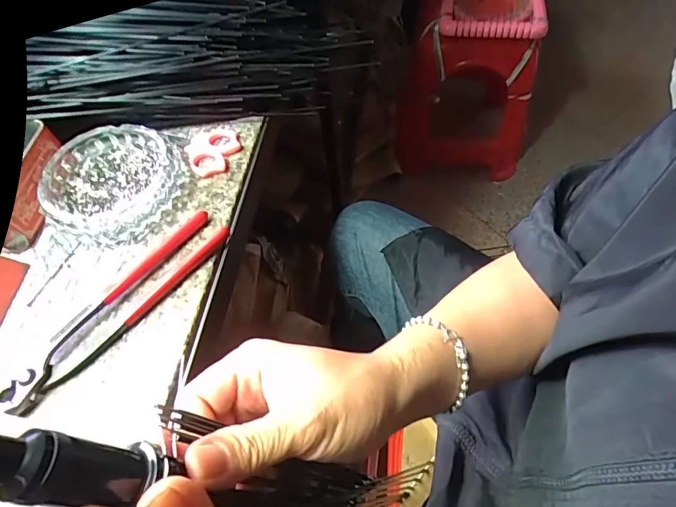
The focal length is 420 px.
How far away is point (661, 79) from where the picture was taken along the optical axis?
1.994 metres

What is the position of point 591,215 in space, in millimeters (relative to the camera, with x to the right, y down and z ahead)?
(166, -25, 272)

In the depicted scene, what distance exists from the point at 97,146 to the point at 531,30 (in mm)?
918

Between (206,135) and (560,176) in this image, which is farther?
(206,135)

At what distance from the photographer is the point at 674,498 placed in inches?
6.20

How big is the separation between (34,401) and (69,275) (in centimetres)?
10.5

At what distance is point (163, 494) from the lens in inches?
4.89

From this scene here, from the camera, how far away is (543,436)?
0.266m

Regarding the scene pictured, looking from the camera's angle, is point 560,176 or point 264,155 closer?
point 560,176

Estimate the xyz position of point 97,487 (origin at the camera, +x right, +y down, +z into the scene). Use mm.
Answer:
(-70, 69, 122)

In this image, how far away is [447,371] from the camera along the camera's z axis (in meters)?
0.239

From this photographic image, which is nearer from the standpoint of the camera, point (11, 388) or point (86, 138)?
point (11, 388)

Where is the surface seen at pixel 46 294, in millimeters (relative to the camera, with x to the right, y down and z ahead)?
(-244, 34, 348)

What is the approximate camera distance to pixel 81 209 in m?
0.379

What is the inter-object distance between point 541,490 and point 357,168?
44.21 inches

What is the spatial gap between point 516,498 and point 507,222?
110.6cm

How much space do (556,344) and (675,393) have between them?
0.063m

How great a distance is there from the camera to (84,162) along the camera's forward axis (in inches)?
16.01

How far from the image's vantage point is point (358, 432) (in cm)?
18.6

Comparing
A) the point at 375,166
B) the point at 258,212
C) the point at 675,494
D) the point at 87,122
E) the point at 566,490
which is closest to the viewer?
the point at 675,494

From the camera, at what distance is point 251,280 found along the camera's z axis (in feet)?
3.366

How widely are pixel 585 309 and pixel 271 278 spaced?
0.896 meters

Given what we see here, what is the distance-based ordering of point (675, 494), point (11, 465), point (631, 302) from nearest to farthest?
1. point (11, 465)
2. point (675, 494)
3. point (631, 302)
